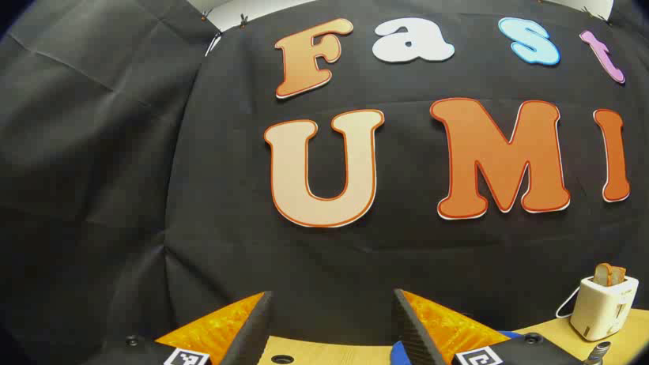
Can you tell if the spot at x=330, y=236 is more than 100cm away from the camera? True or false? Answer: False
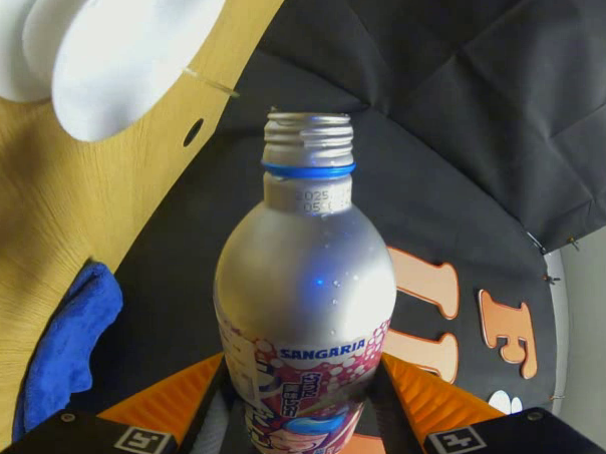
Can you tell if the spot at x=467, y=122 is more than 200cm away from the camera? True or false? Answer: False
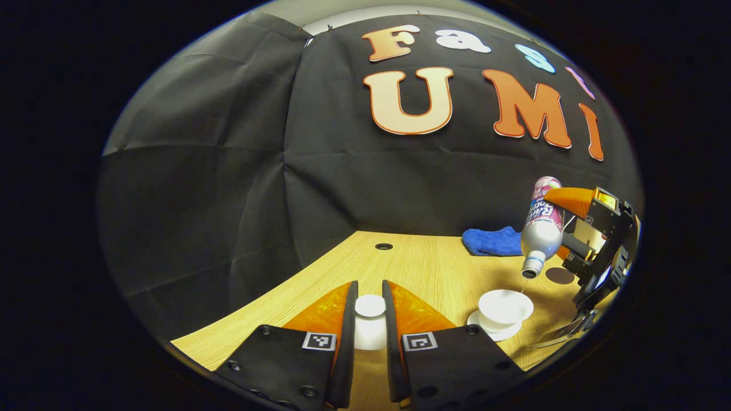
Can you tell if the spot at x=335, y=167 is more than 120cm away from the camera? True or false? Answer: False
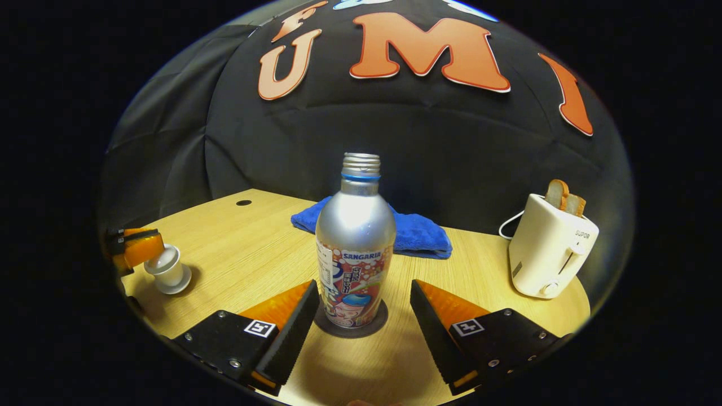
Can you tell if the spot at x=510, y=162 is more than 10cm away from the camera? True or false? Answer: True
